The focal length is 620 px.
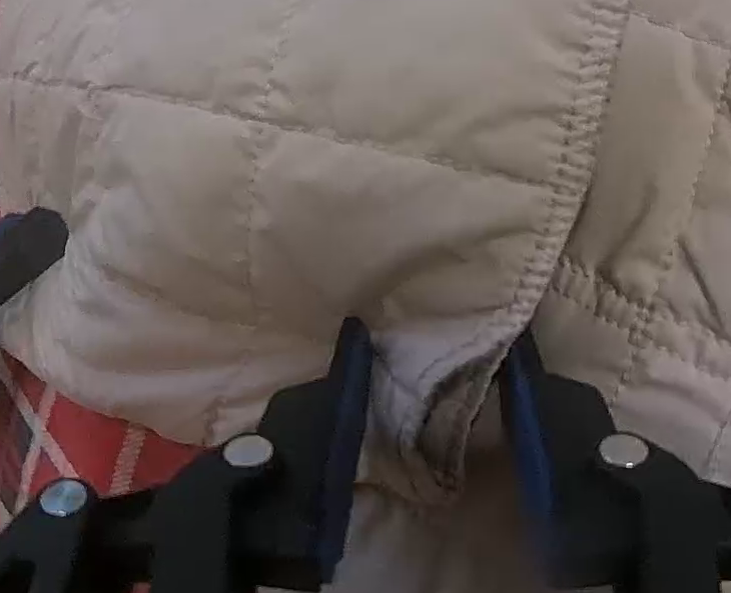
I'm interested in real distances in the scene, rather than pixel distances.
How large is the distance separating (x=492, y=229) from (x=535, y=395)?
29 millimetres

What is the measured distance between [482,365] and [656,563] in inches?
2.05

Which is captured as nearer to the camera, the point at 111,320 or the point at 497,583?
the point at 497,583

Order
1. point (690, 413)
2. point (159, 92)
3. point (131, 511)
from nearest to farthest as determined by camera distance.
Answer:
point (131, 511), point (690, 413), point (159, 92)

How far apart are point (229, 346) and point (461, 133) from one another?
0.251 feet

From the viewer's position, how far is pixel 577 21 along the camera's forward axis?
0.301 ft

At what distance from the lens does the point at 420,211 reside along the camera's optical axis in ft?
0.342

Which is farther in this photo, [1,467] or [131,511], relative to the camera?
[1,467]

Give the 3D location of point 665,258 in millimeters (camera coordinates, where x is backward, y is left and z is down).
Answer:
(-105, -56, -6)

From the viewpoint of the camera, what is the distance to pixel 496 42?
0.313 ft

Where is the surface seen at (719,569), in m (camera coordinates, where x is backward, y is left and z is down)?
(-0.064, -0.043, 0.037)

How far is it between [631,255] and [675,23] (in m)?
0.049

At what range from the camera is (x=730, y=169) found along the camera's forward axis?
100 mm

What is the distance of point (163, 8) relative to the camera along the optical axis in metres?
0.136

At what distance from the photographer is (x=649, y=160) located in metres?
0.107

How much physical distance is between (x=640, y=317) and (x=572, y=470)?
4.3 centimetres

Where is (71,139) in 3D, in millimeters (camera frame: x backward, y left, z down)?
(-163, 88, -42)

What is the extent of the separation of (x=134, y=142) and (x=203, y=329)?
48mm

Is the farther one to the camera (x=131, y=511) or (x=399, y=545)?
(x=399, y=545)

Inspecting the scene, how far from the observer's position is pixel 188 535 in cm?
6.9

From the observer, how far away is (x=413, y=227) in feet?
0.346

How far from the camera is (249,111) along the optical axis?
0.388ft

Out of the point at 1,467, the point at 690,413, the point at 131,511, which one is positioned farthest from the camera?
the point at 1,467
